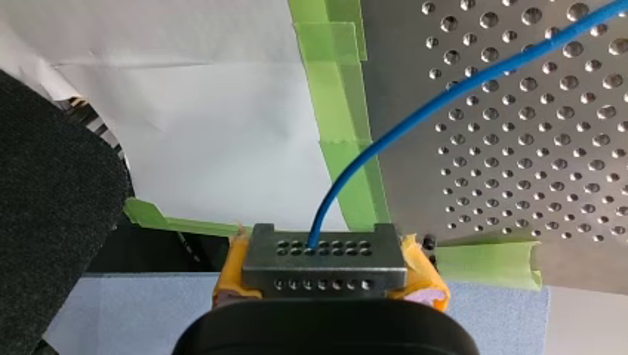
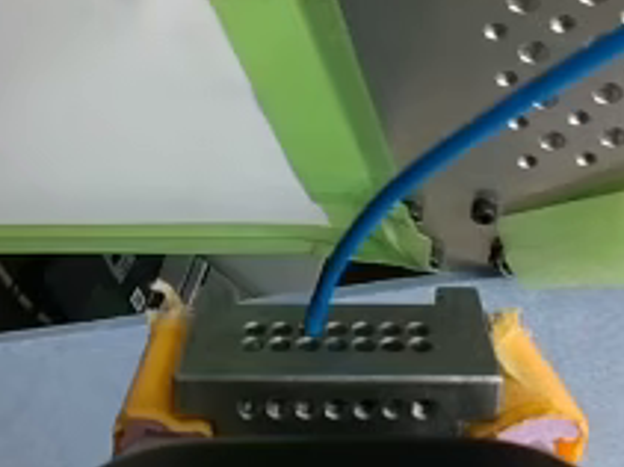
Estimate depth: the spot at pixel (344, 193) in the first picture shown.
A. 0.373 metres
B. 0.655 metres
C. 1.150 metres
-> A.
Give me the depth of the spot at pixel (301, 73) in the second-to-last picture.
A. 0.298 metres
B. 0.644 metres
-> A.
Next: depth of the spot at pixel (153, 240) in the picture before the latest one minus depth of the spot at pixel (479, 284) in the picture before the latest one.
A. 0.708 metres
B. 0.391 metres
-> B.
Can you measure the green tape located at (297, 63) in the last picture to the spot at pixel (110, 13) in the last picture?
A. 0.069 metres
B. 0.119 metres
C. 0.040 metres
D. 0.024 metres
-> A.
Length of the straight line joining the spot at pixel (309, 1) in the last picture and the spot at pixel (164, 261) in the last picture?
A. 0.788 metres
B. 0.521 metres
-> A.
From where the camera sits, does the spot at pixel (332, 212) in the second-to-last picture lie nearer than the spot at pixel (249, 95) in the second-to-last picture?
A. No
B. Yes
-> A.
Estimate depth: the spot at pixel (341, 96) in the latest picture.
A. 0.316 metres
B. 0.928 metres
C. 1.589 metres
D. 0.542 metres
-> A.
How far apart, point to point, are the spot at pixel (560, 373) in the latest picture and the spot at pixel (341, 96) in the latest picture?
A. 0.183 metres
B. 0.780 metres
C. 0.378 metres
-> A.
